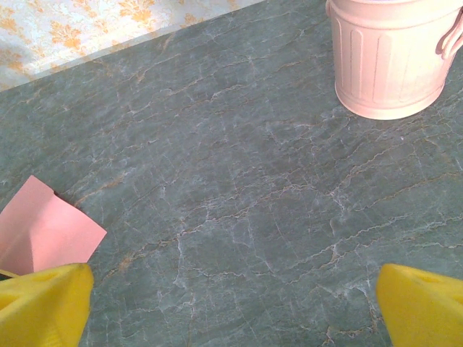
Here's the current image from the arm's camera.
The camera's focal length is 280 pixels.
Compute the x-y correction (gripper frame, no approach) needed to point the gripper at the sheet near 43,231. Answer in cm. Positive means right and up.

(-22.9, -14.0)

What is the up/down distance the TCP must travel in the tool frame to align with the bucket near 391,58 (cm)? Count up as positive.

+5.8

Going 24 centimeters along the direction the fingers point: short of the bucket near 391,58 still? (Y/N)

N

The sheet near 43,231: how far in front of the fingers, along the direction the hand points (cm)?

20.2

